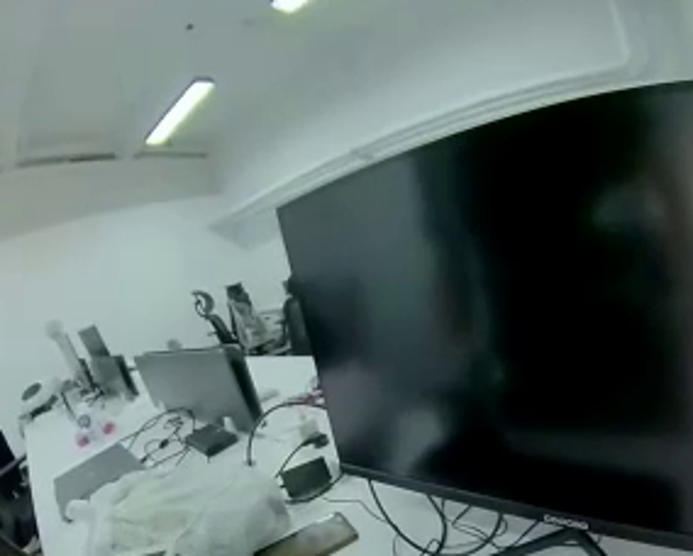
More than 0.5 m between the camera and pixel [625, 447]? no
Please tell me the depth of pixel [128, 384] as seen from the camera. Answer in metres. That's 1.619 m.
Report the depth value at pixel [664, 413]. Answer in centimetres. Its depth is about 21.5 cm.
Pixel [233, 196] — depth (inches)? About 184.0 in.
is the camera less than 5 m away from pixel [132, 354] yes
